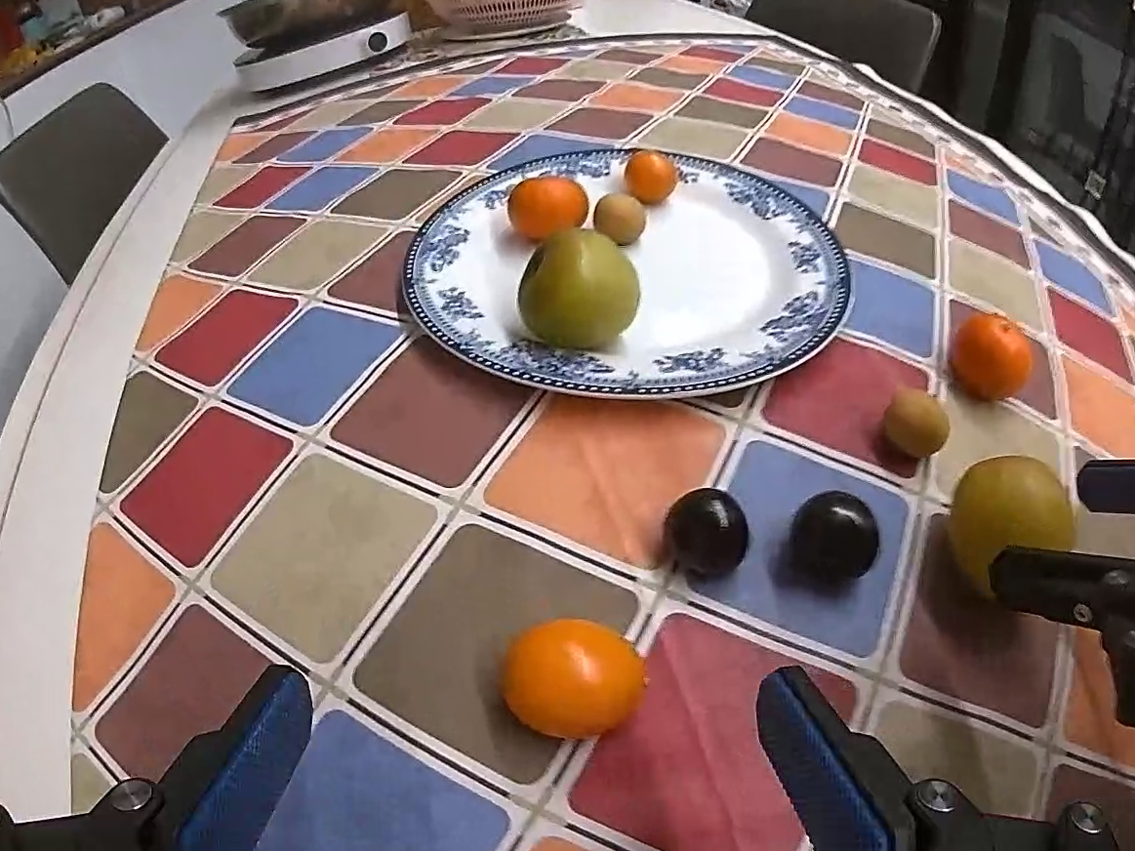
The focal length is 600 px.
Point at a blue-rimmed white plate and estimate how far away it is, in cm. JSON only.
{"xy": [747, 285], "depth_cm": 25.7}
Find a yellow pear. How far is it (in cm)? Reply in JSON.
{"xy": [1012, 519], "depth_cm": 13.8}
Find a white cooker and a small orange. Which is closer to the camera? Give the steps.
White cooker: at (322, 36), depth ≈ 54.0 cm
Small orange: at (573, 677), depth ≈ 14.5 cm
Depths: 14.5 < 54.0
Closer to the camera: small orange
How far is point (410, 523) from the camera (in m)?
0.205
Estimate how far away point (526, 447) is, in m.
0.218
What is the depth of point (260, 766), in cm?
8.9
